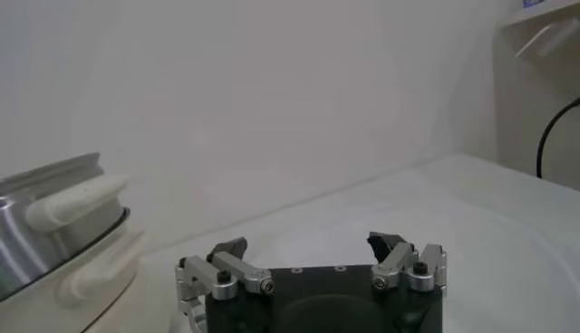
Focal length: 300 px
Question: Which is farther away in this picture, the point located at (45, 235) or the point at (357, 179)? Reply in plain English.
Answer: The point at (357, 179) sits farther back.

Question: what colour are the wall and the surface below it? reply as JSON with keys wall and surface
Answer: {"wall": "white", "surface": "white"}

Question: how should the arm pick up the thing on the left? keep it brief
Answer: Grip the pale side handles, keep it level

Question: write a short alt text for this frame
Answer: A two-fingered gripper faces a plain white wall, with a metal and cream pot-like appliance at the left edge.

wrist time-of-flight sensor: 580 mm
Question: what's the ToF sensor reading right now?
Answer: 580 mm

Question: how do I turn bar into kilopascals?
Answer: Multiply the value in bar by 100 to get kilopascals.

